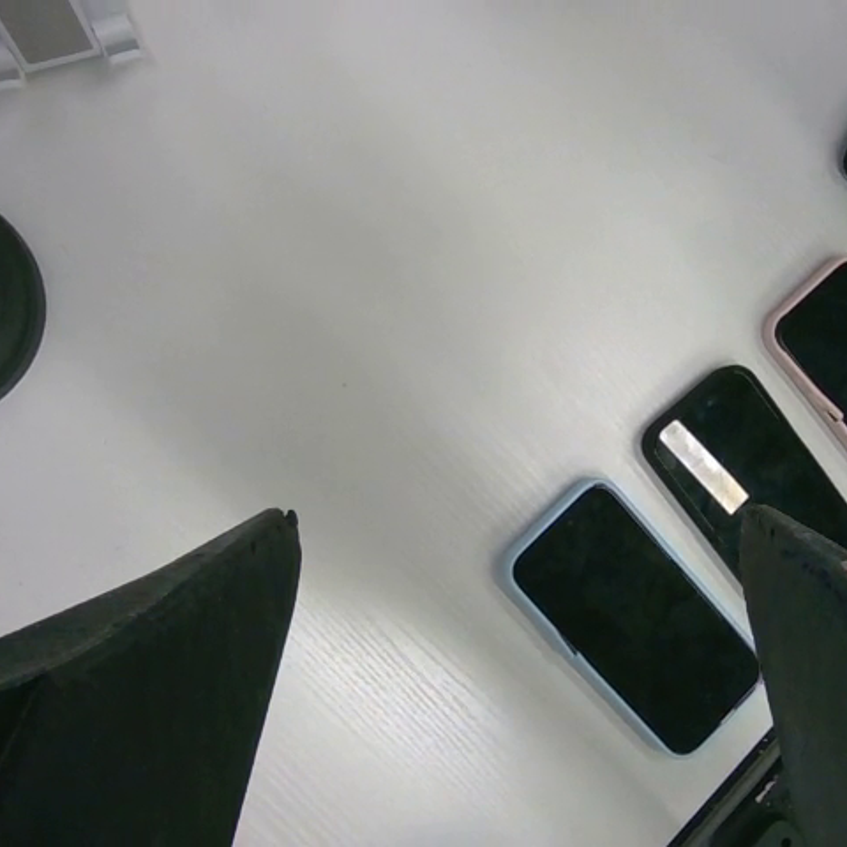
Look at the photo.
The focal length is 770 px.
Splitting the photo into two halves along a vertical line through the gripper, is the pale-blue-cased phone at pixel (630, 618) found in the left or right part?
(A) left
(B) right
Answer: B
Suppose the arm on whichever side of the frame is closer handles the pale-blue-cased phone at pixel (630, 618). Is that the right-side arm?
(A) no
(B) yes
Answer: B
